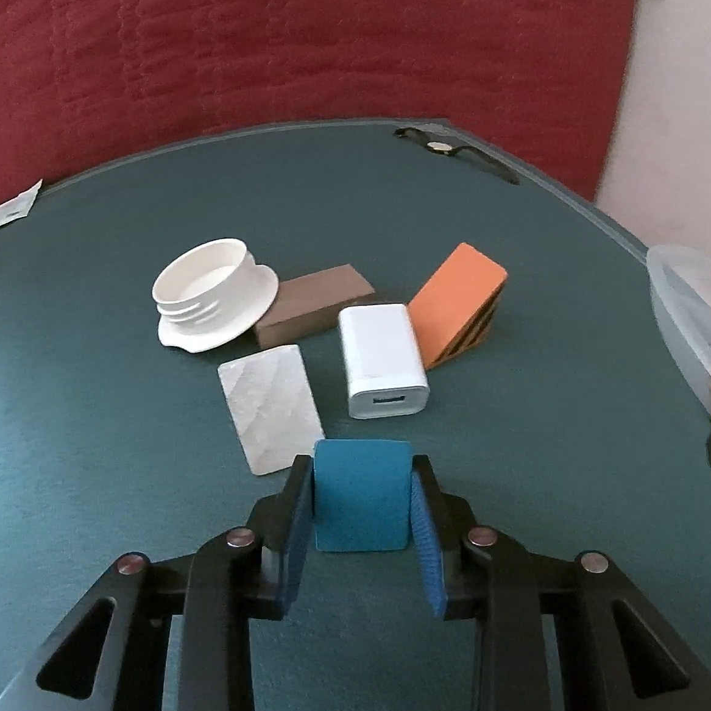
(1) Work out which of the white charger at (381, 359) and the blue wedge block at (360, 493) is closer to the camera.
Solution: blue wedge block
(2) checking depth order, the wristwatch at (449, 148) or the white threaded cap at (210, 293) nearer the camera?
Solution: white threaded cap
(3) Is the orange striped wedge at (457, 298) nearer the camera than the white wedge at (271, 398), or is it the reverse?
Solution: white wedge
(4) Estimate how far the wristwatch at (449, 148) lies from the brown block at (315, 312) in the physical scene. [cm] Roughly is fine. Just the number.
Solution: 33
